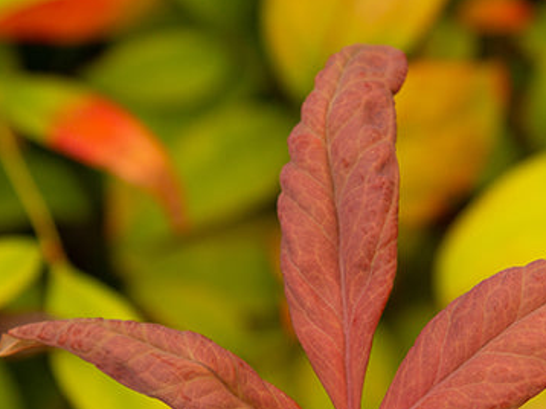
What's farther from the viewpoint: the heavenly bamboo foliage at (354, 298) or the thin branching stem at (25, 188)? Of the pair the heavenly bamboo foliage at (354, 298) and the thin branching stem at (25, 188), the one farther out is the thin branching stem.
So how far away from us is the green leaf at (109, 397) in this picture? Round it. In this image, the depth of the green leaf at (109, 397) is roughly 20 centimeters.
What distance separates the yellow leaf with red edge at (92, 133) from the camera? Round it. The distance from the camera to the yellow leaf with red edge at (92, 133) is 23 centimeters.
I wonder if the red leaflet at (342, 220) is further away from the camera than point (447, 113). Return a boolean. False
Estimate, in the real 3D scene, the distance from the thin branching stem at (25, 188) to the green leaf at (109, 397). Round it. distance from the thin branching stem at (25, 188) to the green leaf at (109, 397) is roughly 5 centimeters
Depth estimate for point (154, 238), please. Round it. Point (154, 238) has a depth from the camera of 25 centimeters.
